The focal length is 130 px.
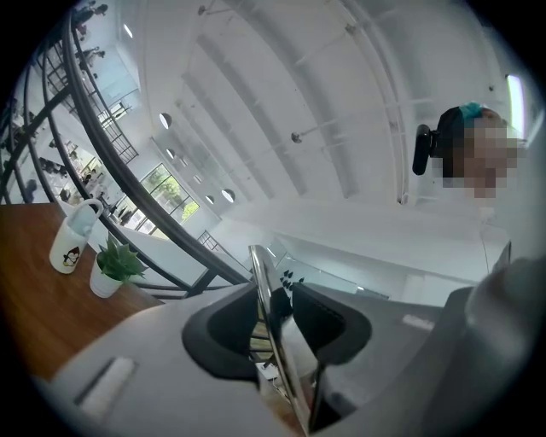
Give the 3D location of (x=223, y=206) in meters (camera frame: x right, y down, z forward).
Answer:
(-2.609, -0.687, 6.260)

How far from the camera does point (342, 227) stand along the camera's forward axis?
2.345 m

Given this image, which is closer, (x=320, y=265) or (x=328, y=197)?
(x=328, y=197)

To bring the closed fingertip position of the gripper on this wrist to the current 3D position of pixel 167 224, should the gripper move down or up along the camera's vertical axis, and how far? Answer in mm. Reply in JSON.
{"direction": "up", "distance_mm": 34}

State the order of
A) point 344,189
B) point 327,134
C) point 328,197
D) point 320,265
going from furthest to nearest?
point 320,265
point 328,197
point 344,189
point 327,134

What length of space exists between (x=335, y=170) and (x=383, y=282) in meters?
2.557

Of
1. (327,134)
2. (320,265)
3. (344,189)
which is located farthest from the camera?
(320,265)

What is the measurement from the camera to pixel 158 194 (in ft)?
16.029

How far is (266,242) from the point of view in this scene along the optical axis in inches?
147.61

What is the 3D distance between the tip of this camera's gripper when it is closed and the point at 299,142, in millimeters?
2184

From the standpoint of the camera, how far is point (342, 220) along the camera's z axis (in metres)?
2.447

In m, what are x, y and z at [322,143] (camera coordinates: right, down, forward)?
(0.956, -1.526, 2.260)

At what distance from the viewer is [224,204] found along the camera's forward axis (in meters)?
6.261

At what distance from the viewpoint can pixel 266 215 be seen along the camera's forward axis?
4148 mm

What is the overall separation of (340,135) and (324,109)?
530mm

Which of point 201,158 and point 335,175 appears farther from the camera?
point 201,158

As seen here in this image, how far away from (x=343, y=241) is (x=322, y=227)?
58.8 cm

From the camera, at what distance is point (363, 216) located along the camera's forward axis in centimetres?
223.1

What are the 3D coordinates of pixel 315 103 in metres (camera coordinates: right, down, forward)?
(0.716, -2.069, 1.767)

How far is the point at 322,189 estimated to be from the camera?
328.1 cm

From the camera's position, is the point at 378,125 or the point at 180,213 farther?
the point at 180,213

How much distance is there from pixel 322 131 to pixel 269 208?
2.861 meters

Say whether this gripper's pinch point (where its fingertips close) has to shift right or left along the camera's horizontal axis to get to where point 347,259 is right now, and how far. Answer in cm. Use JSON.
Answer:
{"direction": "right", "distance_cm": 141.1}

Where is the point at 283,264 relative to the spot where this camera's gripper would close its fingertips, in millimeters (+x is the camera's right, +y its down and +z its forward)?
(317, 1527, 4416)

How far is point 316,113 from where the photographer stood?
1.860 m

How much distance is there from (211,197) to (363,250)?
597.0cm

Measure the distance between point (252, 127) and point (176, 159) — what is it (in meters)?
4.061
